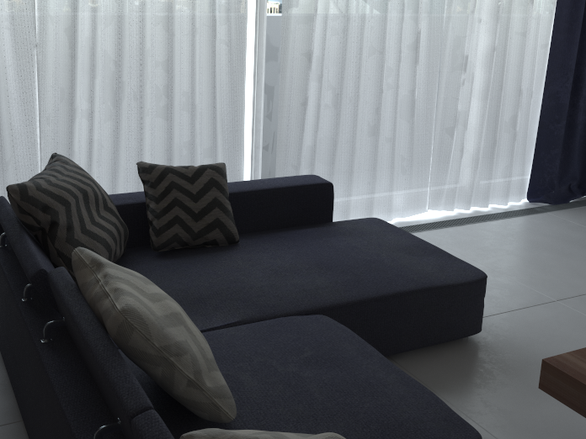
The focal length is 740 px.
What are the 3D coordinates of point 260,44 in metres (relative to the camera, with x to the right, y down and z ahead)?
(-0.18, -0.97, 4.04)

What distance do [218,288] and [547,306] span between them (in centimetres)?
170

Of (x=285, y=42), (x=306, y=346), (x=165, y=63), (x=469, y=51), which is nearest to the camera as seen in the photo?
(x=306, y=346)

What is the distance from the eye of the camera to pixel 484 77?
474 cm

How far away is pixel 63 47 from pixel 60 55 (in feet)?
0.16

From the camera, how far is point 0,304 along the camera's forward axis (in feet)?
8.90

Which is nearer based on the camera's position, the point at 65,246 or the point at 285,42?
the point at 65,246

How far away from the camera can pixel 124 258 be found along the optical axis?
10.1 feet

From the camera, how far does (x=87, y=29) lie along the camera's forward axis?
3.49 meters

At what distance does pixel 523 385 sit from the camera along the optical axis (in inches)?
115

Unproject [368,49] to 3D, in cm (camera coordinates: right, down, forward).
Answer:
(44, -99, 430)

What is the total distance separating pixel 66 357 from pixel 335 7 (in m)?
2.73

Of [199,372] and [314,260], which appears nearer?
[199,372]

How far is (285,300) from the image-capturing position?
9.07 ft

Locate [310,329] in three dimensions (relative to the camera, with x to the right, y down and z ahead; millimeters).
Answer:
(57, 371, 2584)

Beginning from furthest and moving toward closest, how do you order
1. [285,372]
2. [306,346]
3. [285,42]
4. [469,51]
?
1. [469,51]
2. [285,42]
3. [306,346]
4. [285,372]

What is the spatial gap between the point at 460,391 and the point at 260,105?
6.51ft

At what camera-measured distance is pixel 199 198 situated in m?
3.18

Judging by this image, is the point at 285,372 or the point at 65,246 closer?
the point at 285,372

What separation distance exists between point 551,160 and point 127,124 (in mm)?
3015

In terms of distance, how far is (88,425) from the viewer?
175 centimetres

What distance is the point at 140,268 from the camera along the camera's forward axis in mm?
2957

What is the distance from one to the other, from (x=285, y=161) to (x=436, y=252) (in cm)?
118
